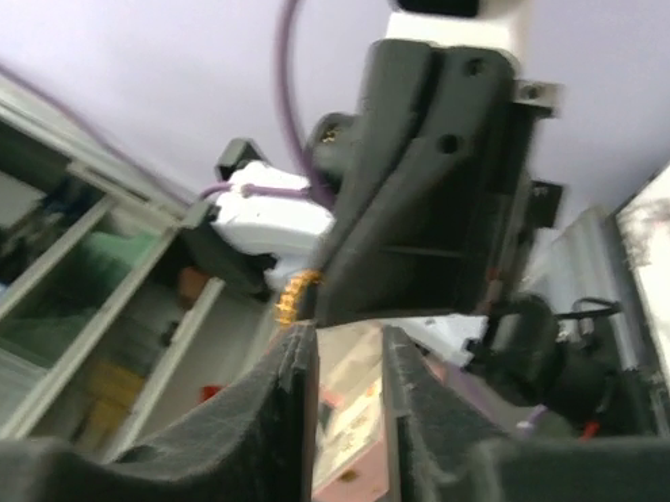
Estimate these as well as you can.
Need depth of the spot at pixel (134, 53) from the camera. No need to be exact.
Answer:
~76 cm
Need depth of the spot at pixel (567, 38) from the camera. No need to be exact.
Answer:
~63 cm
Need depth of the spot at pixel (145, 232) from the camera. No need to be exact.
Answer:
~287 cm
